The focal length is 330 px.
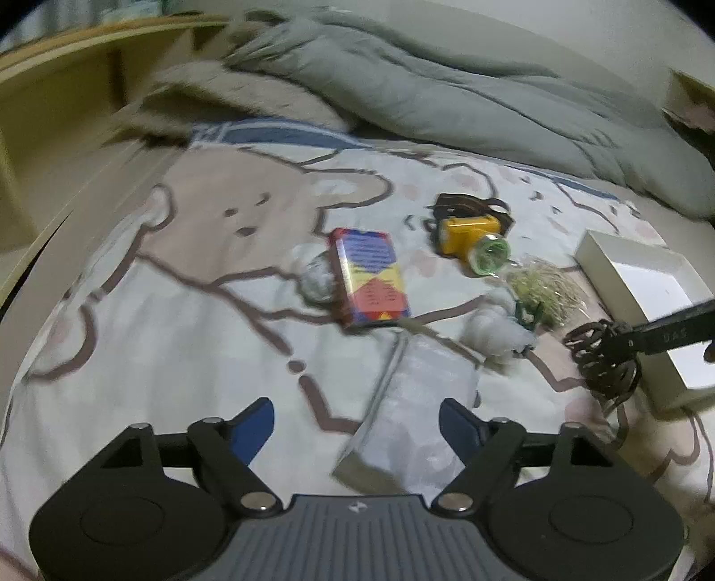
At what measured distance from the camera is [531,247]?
41.1 centimetres

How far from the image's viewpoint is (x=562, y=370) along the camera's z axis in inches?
10.68

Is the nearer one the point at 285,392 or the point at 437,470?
the point at 437,470

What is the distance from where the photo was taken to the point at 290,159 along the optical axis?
48.5 cm

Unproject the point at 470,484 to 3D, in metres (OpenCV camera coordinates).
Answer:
(0.026, 0.036, 0.067)

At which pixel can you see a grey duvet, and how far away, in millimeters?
[447,85], 641 millimeters

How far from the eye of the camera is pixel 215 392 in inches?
8.76

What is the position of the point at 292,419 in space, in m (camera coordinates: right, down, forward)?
(-0.045, 0.064, 0.223)

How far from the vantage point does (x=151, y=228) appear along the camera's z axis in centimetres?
32.1

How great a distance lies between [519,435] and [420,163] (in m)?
0.52

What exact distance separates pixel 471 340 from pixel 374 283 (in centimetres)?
9.6

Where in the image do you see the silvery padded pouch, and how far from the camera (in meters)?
(415, 415), 0.212 meters

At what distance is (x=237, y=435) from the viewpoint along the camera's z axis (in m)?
0.10

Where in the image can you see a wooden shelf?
(58, 98)

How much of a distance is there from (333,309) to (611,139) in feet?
3.20

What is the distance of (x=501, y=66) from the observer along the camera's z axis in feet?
2.50

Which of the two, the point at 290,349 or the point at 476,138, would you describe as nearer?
the point at 290,349

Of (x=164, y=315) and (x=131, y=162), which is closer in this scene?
(x=164, y=315)

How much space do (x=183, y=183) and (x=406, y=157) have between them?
1.180 ft

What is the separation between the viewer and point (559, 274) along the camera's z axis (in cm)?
33.5
